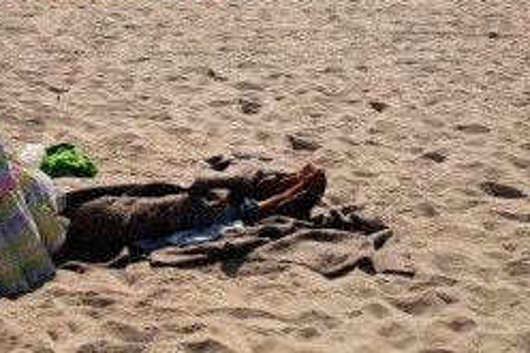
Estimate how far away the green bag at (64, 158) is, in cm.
434.8
